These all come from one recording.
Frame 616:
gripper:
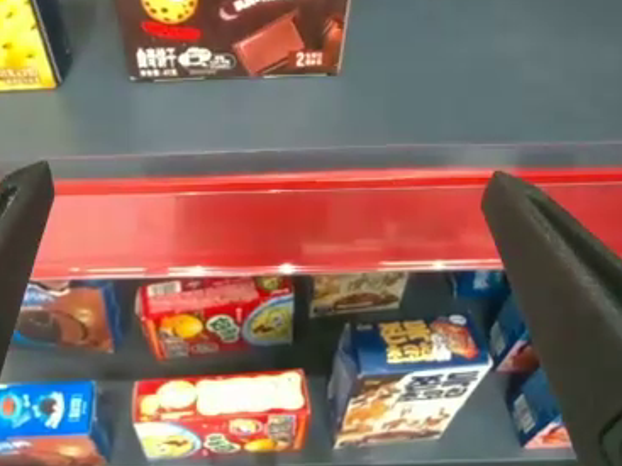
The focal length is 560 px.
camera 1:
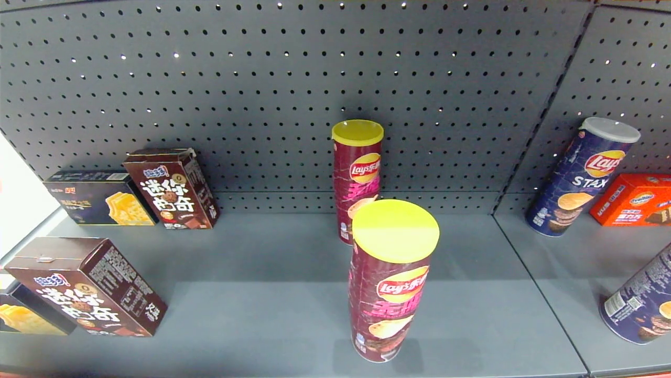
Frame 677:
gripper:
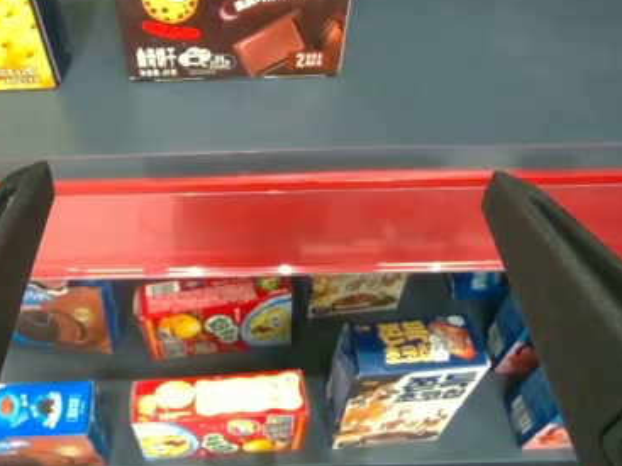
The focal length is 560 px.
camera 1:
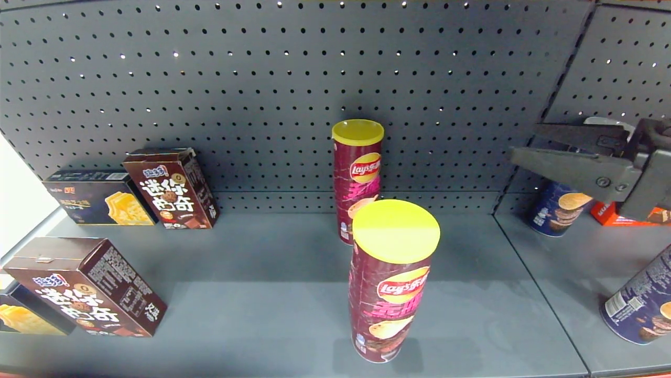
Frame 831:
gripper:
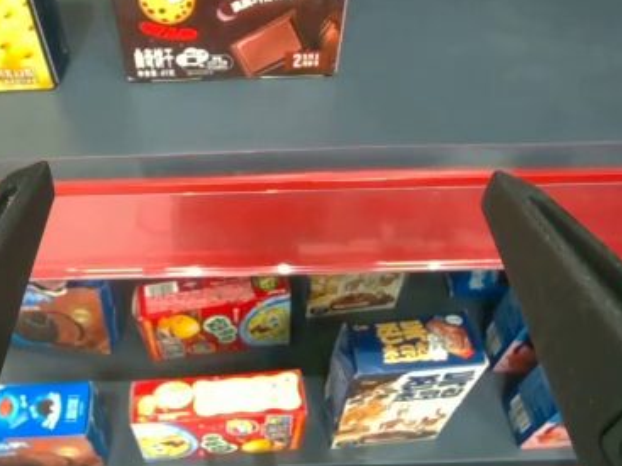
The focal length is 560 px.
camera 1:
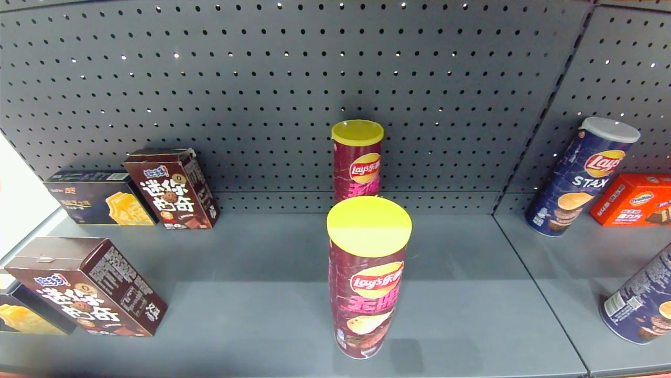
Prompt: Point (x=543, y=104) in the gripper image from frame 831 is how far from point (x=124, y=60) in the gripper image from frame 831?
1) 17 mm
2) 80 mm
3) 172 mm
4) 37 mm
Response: 3) 172 mm

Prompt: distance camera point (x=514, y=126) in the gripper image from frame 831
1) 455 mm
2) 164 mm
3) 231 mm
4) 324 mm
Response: 3) 231 mm

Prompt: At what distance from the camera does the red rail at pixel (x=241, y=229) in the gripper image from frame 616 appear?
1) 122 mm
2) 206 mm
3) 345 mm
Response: 2) 206 mm

